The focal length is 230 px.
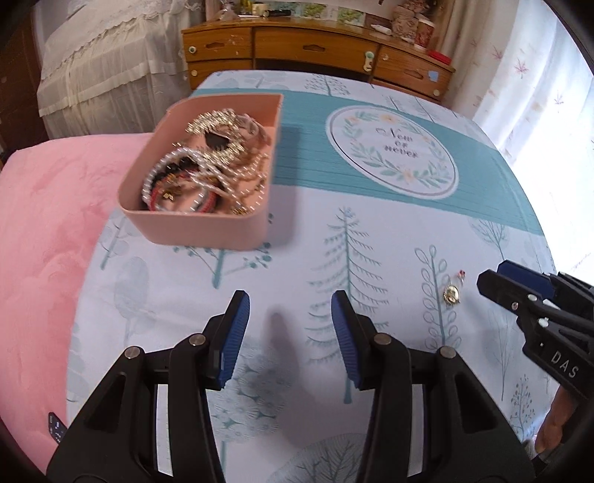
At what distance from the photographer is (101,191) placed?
0.363 meters

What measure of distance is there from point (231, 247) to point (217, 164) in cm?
8.4

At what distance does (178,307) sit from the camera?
15.0cm

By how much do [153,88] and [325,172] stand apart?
107.2 centimetres

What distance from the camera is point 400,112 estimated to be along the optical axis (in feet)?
1.112

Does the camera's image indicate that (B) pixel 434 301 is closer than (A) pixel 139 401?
No

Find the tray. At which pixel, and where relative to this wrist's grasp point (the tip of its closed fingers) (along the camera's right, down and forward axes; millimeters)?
(208,226), offset (-56, -40, 18)

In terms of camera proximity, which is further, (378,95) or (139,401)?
(378,95)

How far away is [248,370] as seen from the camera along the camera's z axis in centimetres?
13.2

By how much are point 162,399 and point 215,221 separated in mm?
138

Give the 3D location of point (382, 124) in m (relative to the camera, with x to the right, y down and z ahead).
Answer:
(0.140, -0.167, 0.302)

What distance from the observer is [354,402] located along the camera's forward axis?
0.122m

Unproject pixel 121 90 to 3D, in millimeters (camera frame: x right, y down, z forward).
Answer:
(-890, -755, 765)

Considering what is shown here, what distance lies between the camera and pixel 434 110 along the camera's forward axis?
1.246ft

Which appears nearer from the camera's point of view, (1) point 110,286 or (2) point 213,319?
(2) point 213,319

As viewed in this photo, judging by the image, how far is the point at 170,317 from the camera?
145 mm

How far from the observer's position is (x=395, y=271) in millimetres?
177

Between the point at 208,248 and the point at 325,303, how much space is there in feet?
0.333
